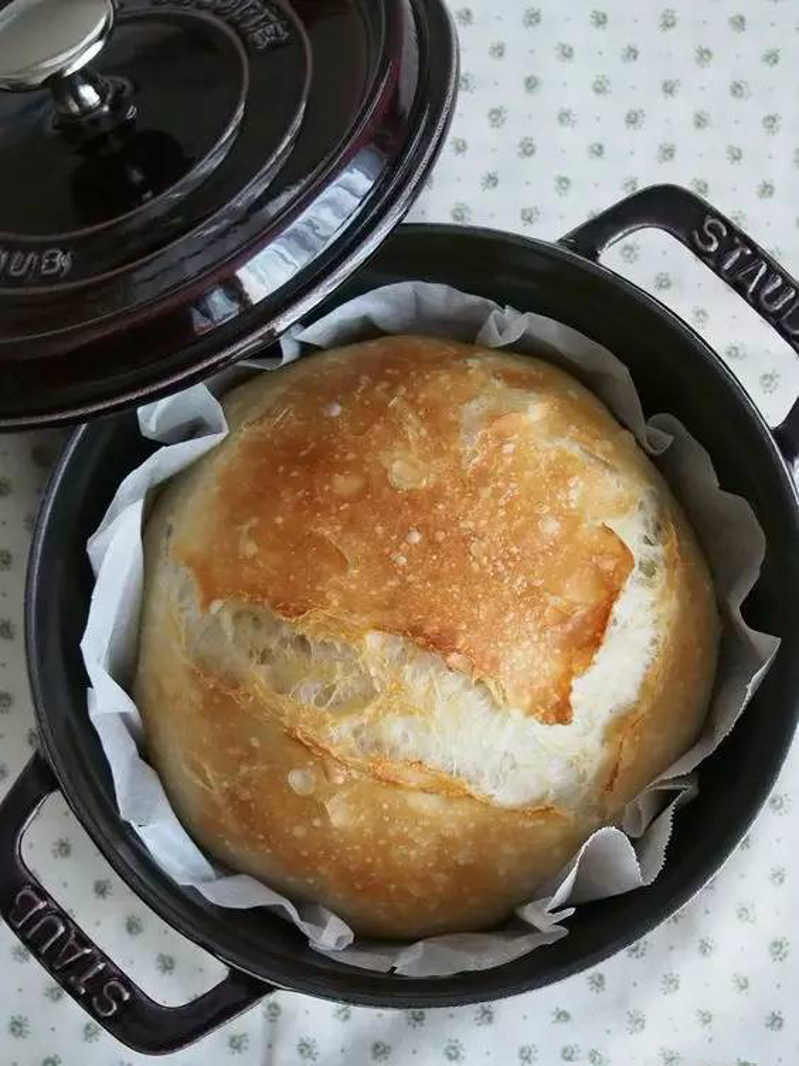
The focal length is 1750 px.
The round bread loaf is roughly 155 mm across.
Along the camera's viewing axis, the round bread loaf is 451 mm out.
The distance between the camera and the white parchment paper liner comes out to 455 mm.
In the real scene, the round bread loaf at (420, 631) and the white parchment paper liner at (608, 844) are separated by 74 mm, point to point.
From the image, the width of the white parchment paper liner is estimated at 191 mm.
